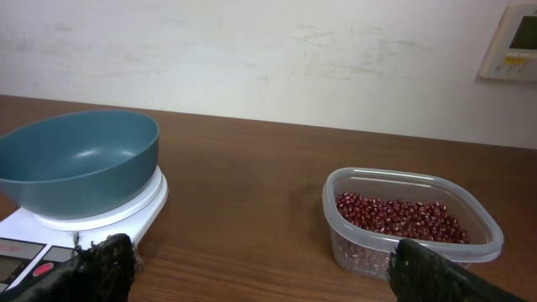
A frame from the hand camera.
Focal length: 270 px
Relative to my fingers, the scale @ (x=36, y=236) is on my left.
The remaining forward travel before the fingers are even with the scale @ (x=36, y=236) is 14.5 centimetres.
The arm's lateral step to align the jaws with the bowl @ (x=79, y=158) is 25.4 centimetres to the left.
